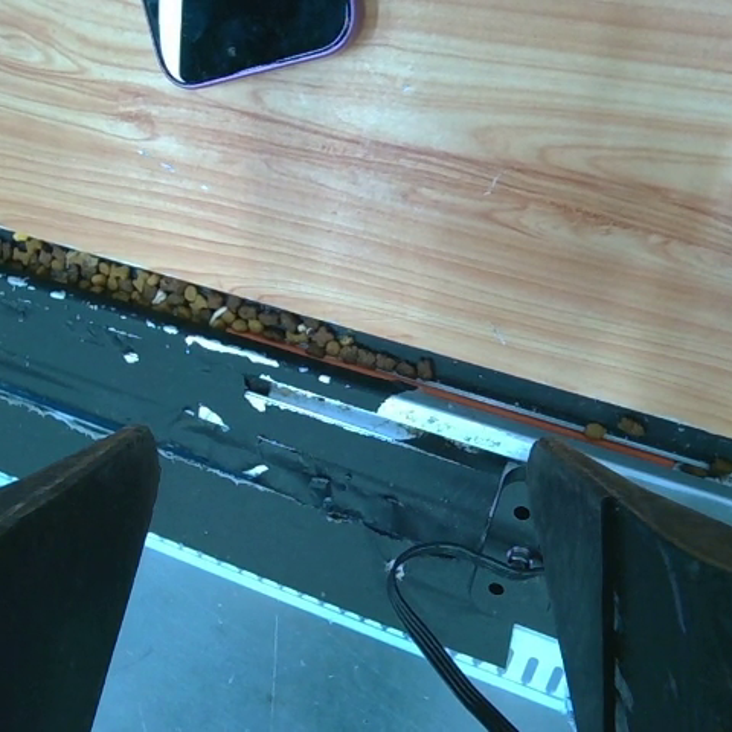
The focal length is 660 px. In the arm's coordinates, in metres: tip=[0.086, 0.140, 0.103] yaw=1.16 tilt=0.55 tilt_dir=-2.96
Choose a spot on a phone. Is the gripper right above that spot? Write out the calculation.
Phone: pixel (226, 38)
Where the gripper would land: (436, 308)
Gap right in the picture ≈ -0.067 m
Gap up in the picture ≈ 0.085 m
Picture right, in the arm's axes = (cos(yaw), sin(yaw)) = (cos(1.16), sin(1.16)) = (0.399, 0.917)
Picture up, in the arm's axes = (-sin(yaw), cos(yaw)) = (-0.917, 0.399)
Move = gap right × picture right + gap up × picture up = -0.067 × (0.399, 0.917) + 0.085 × (-0.917, 0.399) = (-0.105, -0.028) m
Target = tip + move = (0.086, 0.140) + (-0.105, -0.028) = (-0.019, 0.112) m
Length of the move = √((-0.105)² + (-0.028)²) = 0.109 m
Lined up (within 0.02 m)? 0.109 ≥ 0.02, so no
